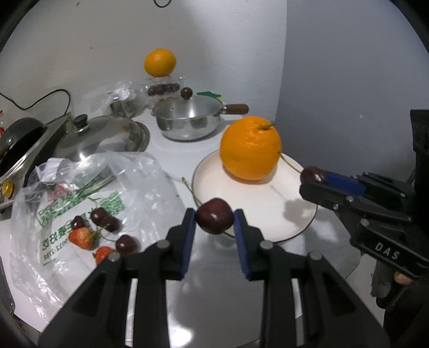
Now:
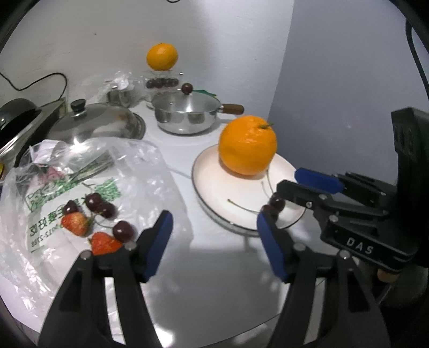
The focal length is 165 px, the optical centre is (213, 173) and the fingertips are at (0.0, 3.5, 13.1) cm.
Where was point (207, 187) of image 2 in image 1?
[210, 195]
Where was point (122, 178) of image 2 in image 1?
[125, 191]
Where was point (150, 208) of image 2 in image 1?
[150, 221]
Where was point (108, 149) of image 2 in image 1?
[109, 164]
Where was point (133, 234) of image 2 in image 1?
[136, 247]
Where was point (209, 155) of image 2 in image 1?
[211, 162]
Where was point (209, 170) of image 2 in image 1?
[211, 177]
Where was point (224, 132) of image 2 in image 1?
[224, 138]
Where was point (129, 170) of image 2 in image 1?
[130, 184]
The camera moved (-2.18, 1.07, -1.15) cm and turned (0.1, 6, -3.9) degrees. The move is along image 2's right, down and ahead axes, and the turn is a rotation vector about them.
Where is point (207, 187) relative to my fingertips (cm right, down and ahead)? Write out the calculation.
In image 1: (210, 195)
Lens distortion: small
Corrected for the turn = (210, 195) rotated by (-0.1, -6, 3.9) degrees = (191, 195)
Disparity in x = 191 − 207 = -16 px
Pixels from centre = 191 − 213 = -22 px
Depth = (focal length × move right − pixels from centre × move ahead) ÷ disparity = (165 × (-2.18) − (-22) × (-1.15)) ÷ (-16) = (-359.7 − 25.3) ÷ (-16) = -385 ÷ (-16) = 24.1 cm
Right of the camera = (x − centre x) × depth ÷ focal length = (207 − 213) × 24.1 ÷ 165 = -0.9 cm
Down from the camera = (y − centre y) × depth ÷ focal length = (187 − 173) × 24.1 ÷ 165 = 2.0 cm
From the fingertips = (right, down, depth) − fingertips = (-0.9, 2.0, 24.1) − (0.0, 3.5, 13.1) = (-0.9, -1.5, 11.0) cm
Between the fingers? no
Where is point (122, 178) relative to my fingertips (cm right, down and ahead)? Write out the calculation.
In image 1: (125, 191)
Lens distortion: noticeable, but triangulation still works here
Corrected for the turn = (125, 191) rotated by (-0.1, -6, 3.9) degrees = (100, 185)
Disparity in x = 100 − 122 = -22 px
Pixels from centre = 100 − 213 = -113 px
Depth = (focal length × move right − pixels from centre × move ahead) ÷ disparity = (165 × (-2.18) − (-113) × (-1.15)) ÷ (-22) = (-359.7 − 129.95) ÷ (-22) = -489.65 ÷ (-22) = 22.3 cm
Right of the camera ≈ -13.7 cm
Down from the camera ≈ 0.8 cm
From the fingertips = (right, down, depth) − fingertips = (-13.7, 0.8, 22.3) − (0.0, 3.5, 13.1) = (-13.7, -2.7, 9.2) cm
Between the fingers? no
